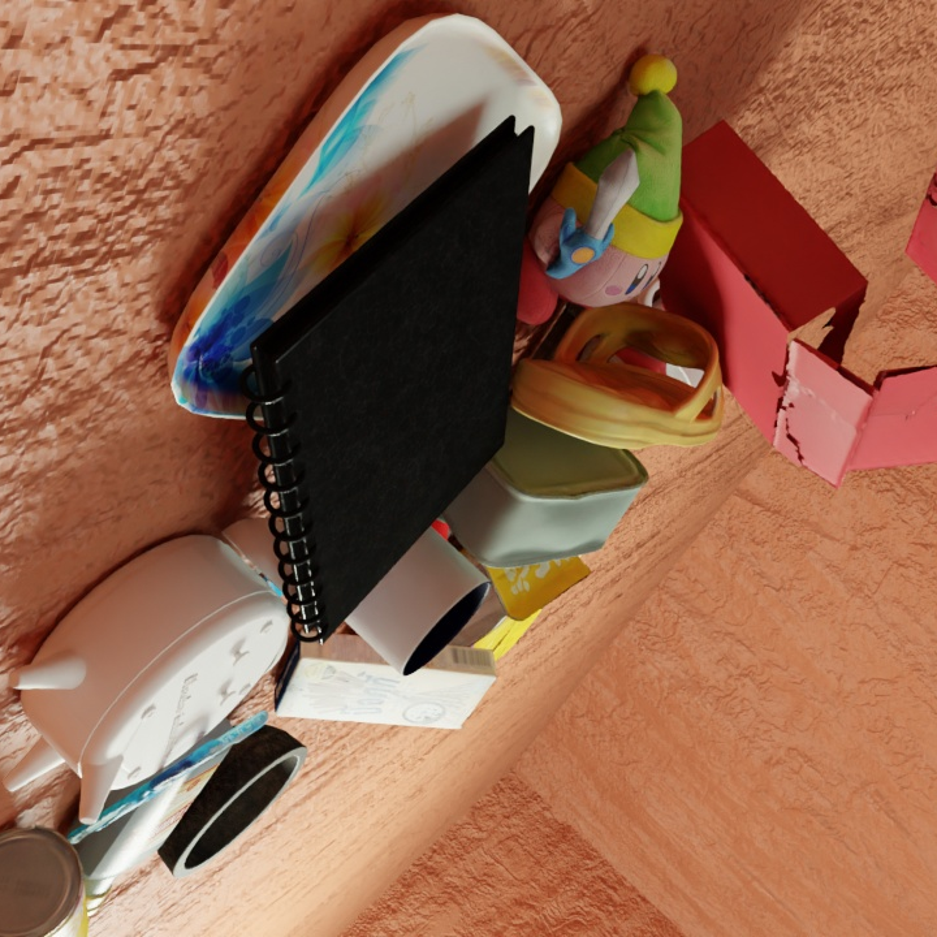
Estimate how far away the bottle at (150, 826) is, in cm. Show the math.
Opposite edges: (231, 743), (84, 893)
Physical span ≈ 13.2 cm
Apparent span = √((231 - 84)² + (893 - 743)²) = 210 px
Focal length ≈ 1190 px
Depth = focal length · physical span / apparent span = 1190 · 13.2 / 210 = 74.8 cm
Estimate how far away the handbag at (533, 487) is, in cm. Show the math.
Opposite edges: (574, 437), (490, 567)
Physical span ≈ 9.7 cm
Apparent span = √((574 - 490)² + (567 - 437)²) = 155 px
Depth = focal length · physical span / apparent span = 1190 · 9.7 / 155 = 74.5 cm
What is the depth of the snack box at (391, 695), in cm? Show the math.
Opposite edges: (289, 672), (489, 687)
Physical span ≈ 15.0 cm
Apparent span = √((489 - 289)² + (687 - 672)²) = 201 px
Depth = focal length · physical span / apparent span = 1190 · 15.0 / 201 = 88.8 cm
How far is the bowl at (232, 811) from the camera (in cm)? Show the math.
Opposite edges: (286, 732), (176, 876)
Physical span ≈ 12.8 cm
Apparent span = √((286 - 176)² + (876 - 732)²) = 181 px
Depth = focal length · physical span / apparent span = 1190 · 12.8 / 181 = 84.2 cm
